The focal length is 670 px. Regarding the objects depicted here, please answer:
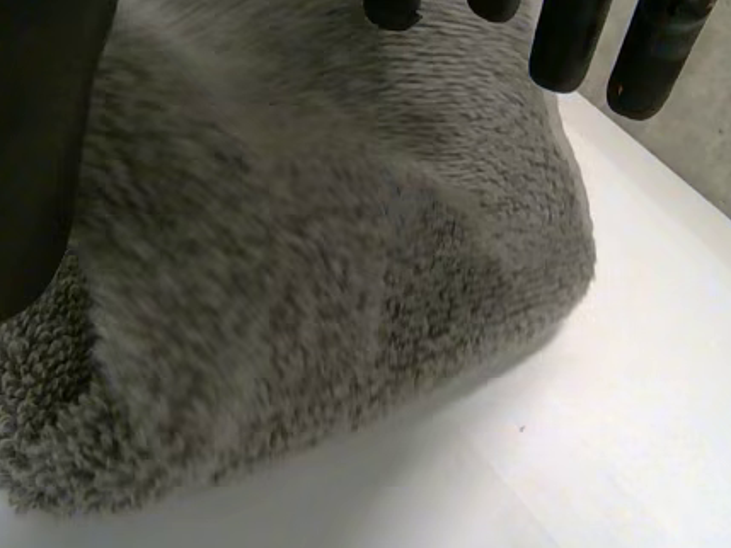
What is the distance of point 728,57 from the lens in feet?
1.99

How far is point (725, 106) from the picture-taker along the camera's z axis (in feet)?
2.02

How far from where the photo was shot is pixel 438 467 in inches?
12.48

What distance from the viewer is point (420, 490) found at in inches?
12.03

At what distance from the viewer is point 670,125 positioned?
648 millimetres

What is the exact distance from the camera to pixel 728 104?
0.61 m

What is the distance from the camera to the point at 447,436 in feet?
1.08

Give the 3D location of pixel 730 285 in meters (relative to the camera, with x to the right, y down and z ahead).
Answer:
(0.288, 0.009, 0.526)

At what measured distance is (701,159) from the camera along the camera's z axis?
635 mm

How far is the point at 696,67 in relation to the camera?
2.047ft
